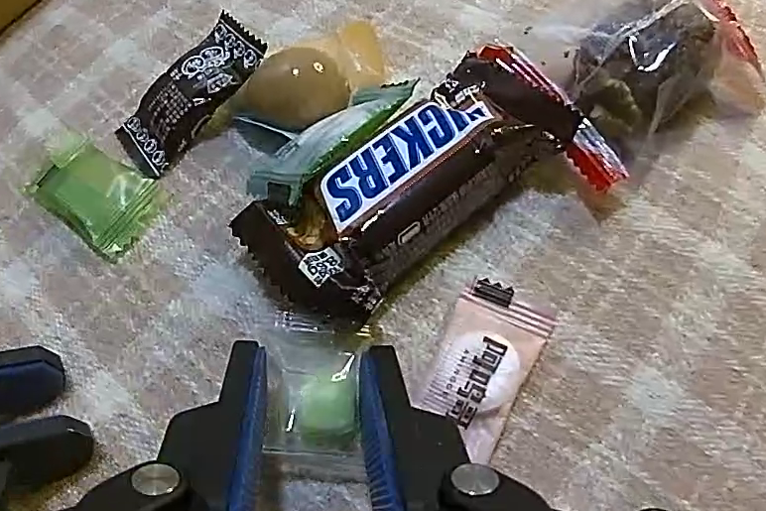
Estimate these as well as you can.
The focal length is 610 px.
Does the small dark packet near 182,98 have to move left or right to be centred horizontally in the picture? right
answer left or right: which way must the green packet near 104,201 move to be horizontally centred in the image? right
